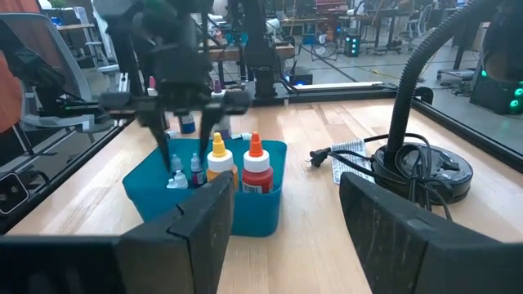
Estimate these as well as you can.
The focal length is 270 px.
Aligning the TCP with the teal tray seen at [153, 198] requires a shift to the left.
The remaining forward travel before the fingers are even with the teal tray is 14.8 centimeters.
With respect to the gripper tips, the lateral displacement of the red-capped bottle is 1.7 centimeters to the left.
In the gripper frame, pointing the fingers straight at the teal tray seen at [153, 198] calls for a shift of 12.8 centimeters to the left and 9.4 centimeters down.
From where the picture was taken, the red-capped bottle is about 27.2 centimeters away.
